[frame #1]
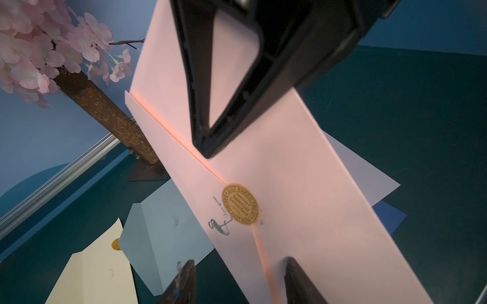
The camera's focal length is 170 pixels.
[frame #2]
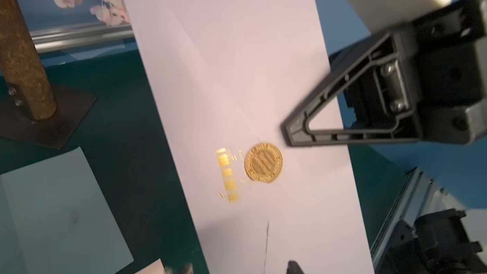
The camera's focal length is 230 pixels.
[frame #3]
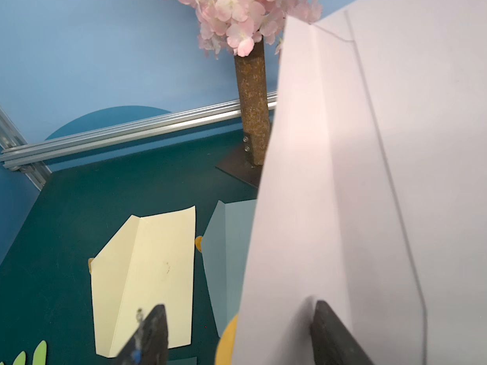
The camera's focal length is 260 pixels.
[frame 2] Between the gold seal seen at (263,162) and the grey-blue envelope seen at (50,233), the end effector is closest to the gold seal.
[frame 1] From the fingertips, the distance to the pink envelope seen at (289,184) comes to 50 mm.
